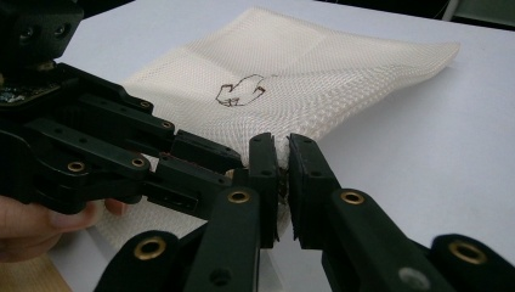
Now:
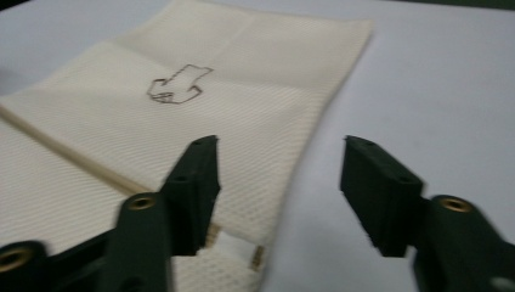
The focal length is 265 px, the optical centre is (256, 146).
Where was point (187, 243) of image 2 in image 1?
on the gripper
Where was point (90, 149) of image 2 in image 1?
hidden
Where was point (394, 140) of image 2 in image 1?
out of view
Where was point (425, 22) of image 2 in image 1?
out of view
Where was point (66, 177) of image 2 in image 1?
hidden
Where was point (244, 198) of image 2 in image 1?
hidden
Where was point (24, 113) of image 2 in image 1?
hidden
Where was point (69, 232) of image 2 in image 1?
hidden
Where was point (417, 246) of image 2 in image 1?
on the gripper
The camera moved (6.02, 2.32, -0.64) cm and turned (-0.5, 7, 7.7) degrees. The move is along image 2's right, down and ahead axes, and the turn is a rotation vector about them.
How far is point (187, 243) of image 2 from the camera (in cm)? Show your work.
Match in image 1: it moves with the camera, so can't triangulate
Depth by eye ≈ 7.7 cm
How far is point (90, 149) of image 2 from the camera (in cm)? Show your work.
Match in image 1: hidden, so can't triangulate
Depth by eye ≈ 21.3 cm
